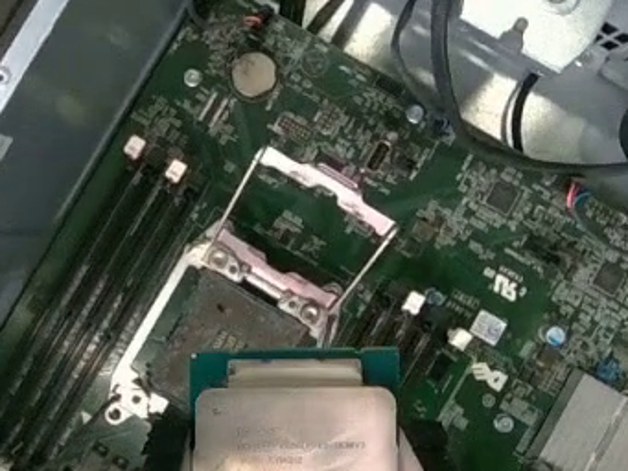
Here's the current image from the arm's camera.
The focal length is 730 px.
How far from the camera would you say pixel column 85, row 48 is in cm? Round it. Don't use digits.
Twenty-three centimetres

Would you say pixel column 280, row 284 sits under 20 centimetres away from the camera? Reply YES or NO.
NO

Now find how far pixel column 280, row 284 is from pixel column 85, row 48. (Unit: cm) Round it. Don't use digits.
Fourteen centimetres

